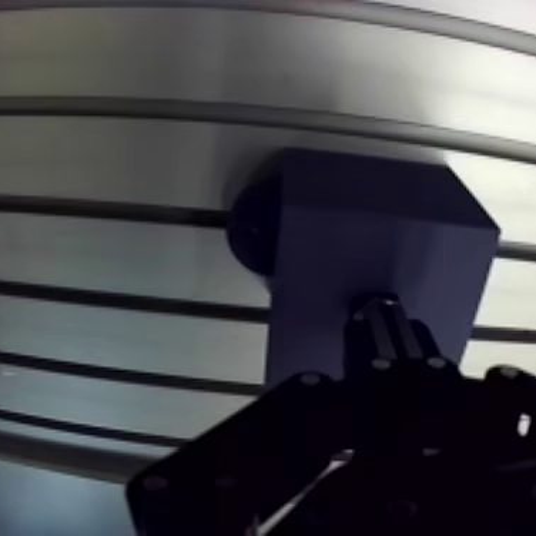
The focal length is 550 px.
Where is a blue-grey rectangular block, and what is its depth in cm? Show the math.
Pixel: (388, 230)
Edge pixels: (275, 267), (485, 280)
Span in pixels = sqrt((485 - 275)^2 + (280 - 267)^2) = 210 px
Actual span ≈ 7.4 cm
Depth = focal length * actual span / span in pixels = 550 * 7.4 / 210 = 19.4 cm
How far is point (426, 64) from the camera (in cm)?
21.3
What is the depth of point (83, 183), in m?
0.240
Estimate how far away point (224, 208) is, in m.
0.247
